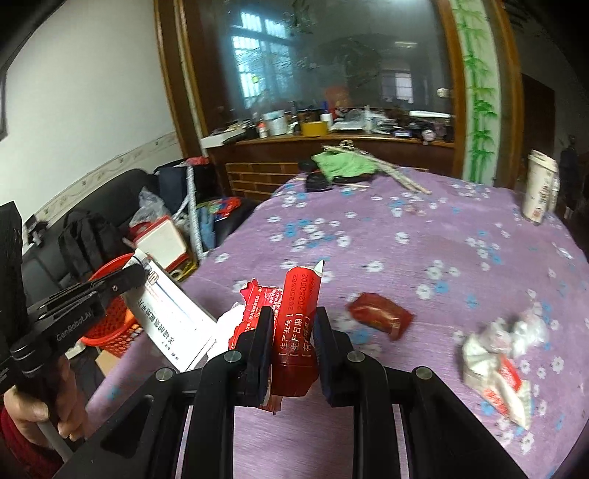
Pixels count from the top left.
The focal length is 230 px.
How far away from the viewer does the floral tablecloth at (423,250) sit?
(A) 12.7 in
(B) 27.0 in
(A)
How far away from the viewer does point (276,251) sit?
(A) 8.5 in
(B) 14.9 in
(B)
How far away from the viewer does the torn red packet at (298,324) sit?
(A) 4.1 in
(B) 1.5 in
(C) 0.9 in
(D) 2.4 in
(A)
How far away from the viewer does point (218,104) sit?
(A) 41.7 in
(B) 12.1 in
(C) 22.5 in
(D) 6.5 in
(A)
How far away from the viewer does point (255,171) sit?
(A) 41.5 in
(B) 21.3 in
(A)
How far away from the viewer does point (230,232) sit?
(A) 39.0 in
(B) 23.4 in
(A)
